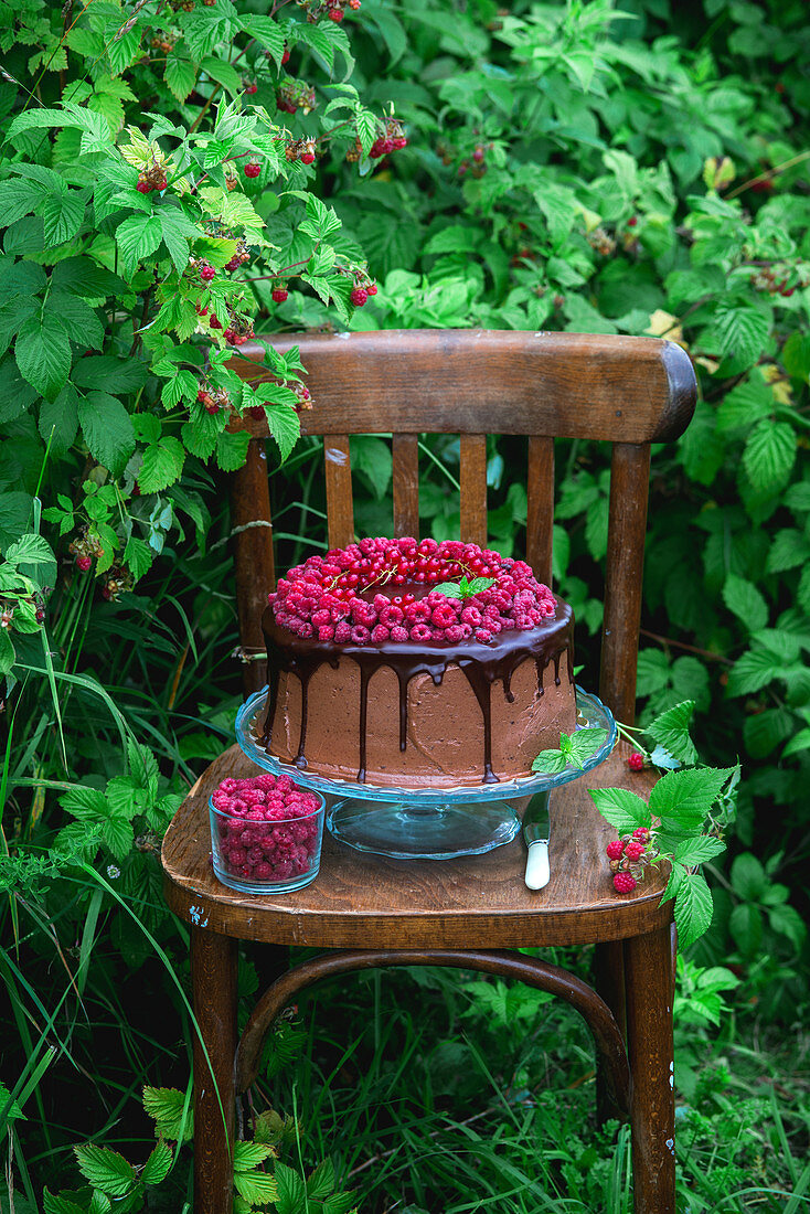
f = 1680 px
Can you estimate how wide the chair backrest actually is? Report lengths in meters. Number only.
0.38

Length of the glass cake stand (longest side)? Report lengths in meters. Number only.
0.27

Set the gripper width for the chocolate cake: how wide is it? Report lengths in meters. Number only.
0.22

How far from the chair backrest at <475, 410> is the knife at <536, 841>? Report lengths in meters. Number only.
0.43

I'd like to know the width of the knife. Report lengths in meters. Number only.
0.02

